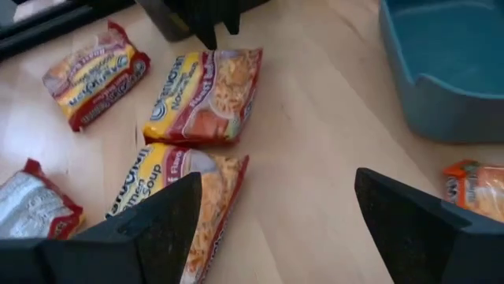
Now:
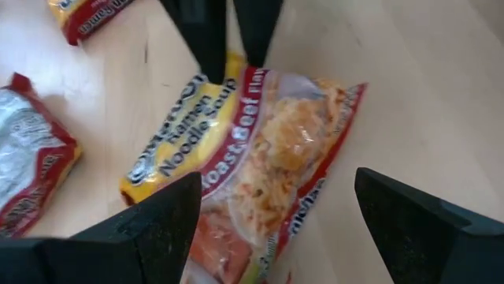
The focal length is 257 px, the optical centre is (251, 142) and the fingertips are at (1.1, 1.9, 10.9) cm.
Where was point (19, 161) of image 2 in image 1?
[35, 229]
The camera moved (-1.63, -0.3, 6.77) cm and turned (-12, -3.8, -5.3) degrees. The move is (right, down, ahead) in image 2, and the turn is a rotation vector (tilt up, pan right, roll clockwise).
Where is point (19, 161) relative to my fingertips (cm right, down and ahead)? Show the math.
Match in image 1: (35, 229)
Lens distortion: small
Corrected for the turn = (35, 229) rotated by (12, 3.8, 5.3) degrees = (66, 152)
Shift in x = 66 - 19 = 47 px
Pixels from centre = 66 - 251 = -185 px
Depth = (focal length × move right - pixels from centre × move ahead) / shift = (257 × (-1.63) - (-185) × 6.77) / 47 = (-418.91 - (-1252.45)) / 47 = 833.54 / 47 = 17.7 cm
Right of the camera ≈ -16.2 cm
Down from the camera ≈ 1.3 cm
From the fingertips = (right, down, depth) - fingertips = (-16.2, 1.3, 17.7) - (1.1, 1.9, 10.9) = (-17.3, -0.6, 6.8) cm
Would the fingertips close on that exact spot? no
